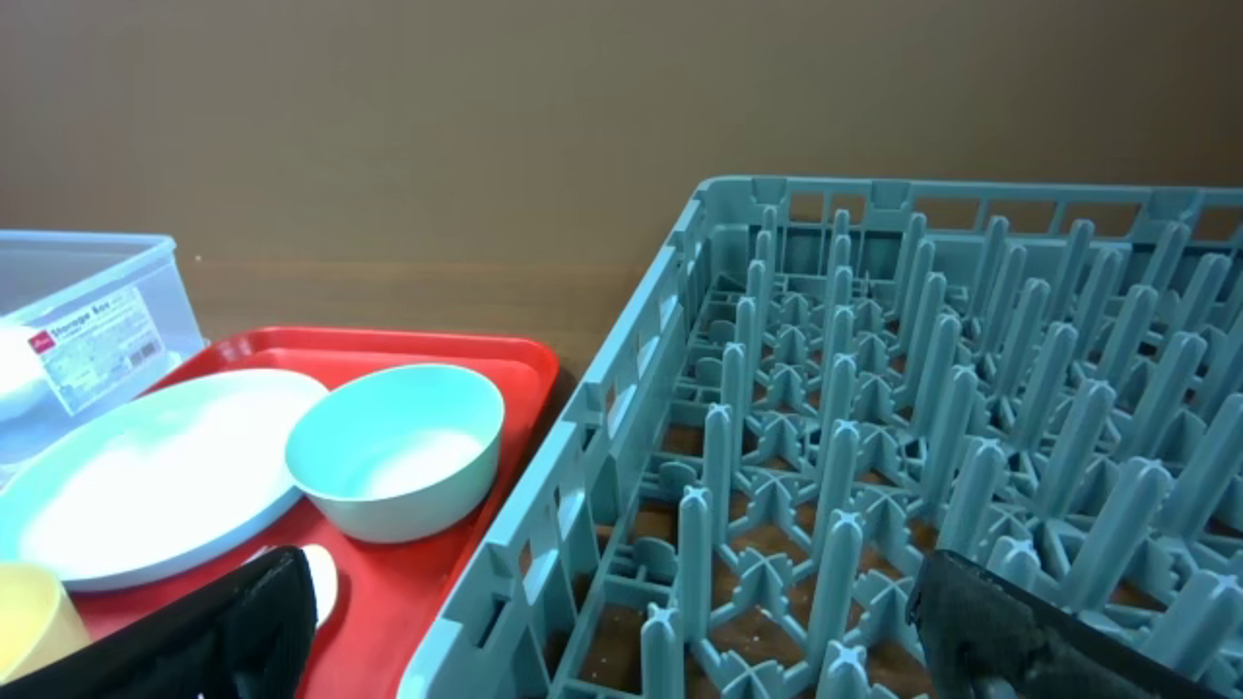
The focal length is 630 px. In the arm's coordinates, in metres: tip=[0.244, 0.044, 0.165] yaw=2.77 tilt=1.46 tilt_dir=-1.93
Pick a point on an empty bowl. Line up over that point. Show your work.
Empty bowl: at (399, 451)
Going straight down, the gripper lands: below the image
Offset right in the image ≈ -0.148 m
Offset up in the image ≈ 0.239 m
Image right, in the arm's axes = (cos(yaw), sin(yaw)) = (cos(2.77), sin(2.77)) = (-0.932, 0.363)
Image up, in the arm's axes = (-sin(yaw), cos(yaw)) = (-0.363, -0.932)
Move = offset right · image right + offset up · image up = -0.148 · (-0.932, 0.363) + 0.239 · (-0.363, -0.932) = (0.051, -0.276) m
Goal = tip + move = (0.244, 0.044) + (0.051, -0.276) = (0.295, -0.232) m
Length of the move = √(0.051² + (-0.276)²) = 0.281 m
Lined up before moving (within 0.02 m)? 0.281 ≥ 0.02, so no
